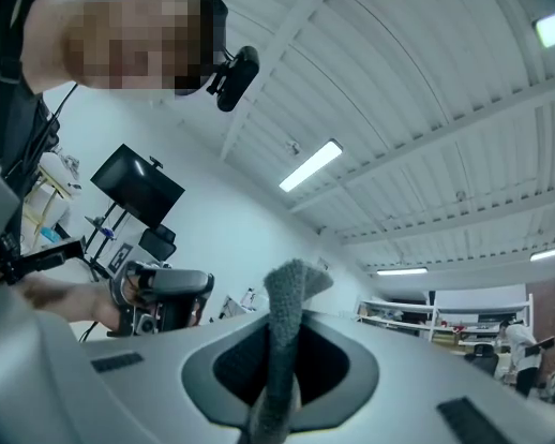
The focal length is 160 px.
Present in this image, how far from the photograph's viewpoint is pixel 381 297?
4375mm

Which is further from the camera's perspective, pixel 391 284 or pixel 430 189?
pixel 391 284

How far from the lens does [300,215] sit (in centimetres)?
355.7

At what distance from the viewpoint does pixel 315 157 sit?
1.730 metres

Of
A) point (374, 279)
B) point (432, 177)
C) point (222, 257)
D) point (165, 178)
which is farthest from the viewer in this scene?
point (374, 279)

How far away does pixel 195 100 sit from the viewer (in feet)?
6.826

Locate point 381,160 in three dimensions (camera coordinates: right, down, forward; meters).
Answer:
(1.262, -0.758, 1.684)

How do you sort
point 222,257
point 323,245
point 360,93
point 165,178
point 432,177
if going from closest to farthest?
point 360,93, point 432,177, point 165,178, point 222,257, point 323,245

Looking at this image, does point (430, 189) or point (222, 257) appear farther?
point (222, 257)

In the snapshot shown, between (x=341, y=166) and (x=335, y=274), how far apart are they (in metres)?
2.577

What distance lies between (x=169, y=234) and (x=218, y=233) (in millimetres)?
761

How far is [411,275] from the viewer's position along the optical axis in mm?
3379

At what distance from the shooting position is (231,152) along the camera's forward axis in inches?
111.71

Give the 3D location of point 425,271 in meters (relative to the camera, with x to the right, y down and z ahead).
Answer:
(2.965, 0.992, 2.440)

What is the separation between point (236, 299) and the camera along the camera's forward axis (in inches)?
98.31

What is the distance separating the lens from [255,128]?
220.0 cm

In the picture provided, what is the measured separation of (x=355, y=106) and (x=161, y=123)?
325.4 centimetres

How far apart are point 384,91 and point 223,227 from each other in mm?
2849

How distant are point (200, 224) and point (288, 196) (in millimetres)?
1735

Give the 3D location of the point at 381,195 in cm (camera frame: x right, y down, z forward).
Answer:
(160.7, -41.3, 220.6)

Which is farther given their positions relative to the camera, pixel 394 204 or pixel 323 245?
pixel 323 245

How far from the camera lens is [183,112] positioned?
92.95 inches

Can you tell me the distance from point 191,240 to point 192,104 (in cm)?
223.6
